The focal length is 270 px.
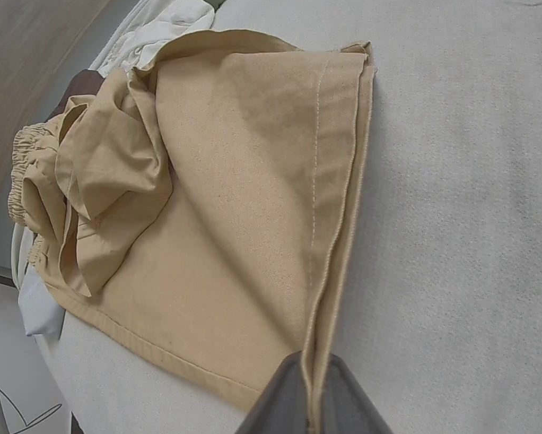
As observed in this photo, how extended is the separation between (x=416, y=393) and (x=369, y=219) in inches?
3.29

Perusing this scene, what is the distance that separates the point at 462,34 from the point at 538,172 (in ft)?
0.345

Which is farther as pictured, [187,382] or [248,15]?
[248,15]

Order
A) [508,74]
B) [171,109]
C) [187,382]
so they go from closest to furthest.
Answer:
[508,74]
[187,382]
[171,109]

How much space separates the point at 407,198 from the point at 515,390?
99mm

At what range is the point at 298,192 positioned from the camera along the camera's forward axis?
0.429ft

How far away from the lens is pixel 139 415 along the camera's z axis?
180 mm

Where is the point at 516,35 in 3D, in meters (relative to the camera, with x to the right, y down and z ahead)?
(0.144, -0.111, 0.105)

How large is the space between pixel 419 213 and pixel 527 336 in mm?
72

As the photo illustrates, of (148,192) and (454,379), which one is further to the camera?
(148,192)

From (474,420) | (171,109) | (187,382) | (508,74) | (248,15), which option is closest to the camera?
(474,420)

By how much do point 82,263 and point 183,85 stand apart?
0.165 metres

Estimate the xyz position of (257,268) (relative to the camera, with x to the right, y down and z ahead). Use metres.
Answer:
(-0.006, 0.024, 0.127)

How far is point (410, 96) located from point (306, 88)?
0.063 m

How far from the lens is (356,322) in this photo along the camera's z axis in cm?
11.8

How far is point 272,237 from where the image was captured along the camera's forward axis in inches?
5.07

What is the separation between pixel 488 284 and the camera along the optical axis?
0.091 meters

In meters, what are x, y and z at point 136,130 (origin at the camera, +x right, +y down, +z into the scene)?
(-0.103, -0.064, 0.196)

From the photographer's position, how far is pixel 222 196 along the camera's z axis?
147mm

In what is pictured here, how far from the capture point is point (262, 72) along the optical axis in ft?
0.492

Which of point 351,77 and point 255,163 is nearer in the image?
point 351,77

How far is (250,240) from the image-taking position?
0.133 metres

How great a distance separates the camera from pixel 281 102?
139 mm
